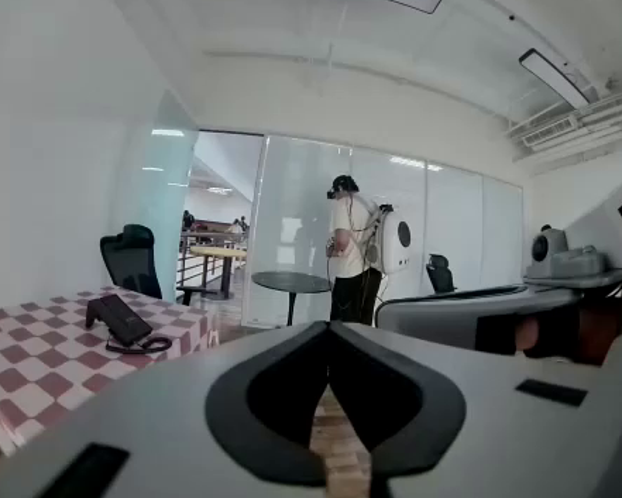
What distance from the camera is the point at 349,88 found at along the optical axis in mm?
2321

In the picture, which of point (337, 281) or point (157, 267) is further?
point (157, 267)

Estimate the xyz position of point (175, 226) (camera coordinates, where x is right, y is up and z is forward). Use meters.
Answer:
(-1.625, 0.231, 2.332)

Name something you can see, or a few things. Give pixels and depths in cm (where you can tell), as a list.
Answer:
- chair (131, 263): 128.9 cm
- black telephone (119, 319)

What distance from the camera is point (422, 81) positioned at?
7.024 ft

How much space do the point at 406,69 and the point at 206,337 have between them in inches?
134.07

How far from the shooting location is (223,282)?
11.359 feet

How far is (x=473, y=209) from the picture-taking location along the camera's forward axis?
261.6 centimetres

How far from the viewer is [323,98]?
7.643 ft

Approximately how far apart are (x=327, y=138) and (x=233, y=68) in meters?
1.688

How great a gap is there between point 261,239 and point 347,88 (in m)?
2.296

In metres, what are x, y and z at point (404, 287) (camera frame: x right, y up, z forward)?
(1.212, -0.525, 2.662)

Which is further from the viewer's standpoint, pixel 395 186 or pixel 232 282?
pixel 232 282

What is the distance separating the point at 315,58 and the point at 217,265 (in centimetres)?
366.7

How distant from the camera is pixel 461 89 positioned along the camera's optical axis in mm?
2096

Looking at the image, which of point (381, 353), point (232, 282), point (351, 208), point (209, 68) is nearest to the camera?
point (381, 353)

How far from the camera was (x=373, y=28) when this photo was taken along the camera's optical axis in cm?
156.3

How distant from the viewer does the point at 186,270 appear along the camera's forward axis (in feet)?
10.736
